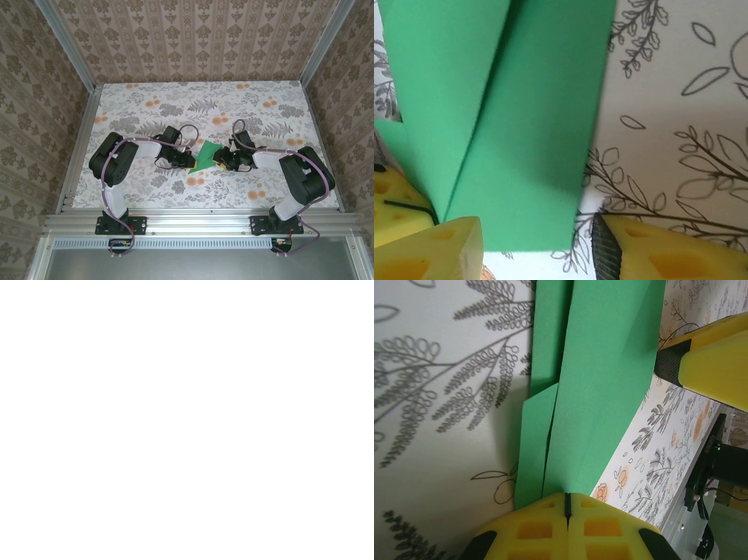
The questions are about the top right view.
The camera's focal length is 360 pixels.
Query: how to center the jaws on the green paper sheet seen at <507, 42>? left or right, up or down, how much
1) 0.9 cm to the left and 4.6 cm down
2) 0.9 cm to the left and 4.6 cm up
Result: 2
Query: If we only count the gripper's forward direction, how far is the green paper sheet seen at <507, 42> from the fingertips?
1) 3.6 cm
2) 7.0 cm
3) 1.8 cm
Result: 3
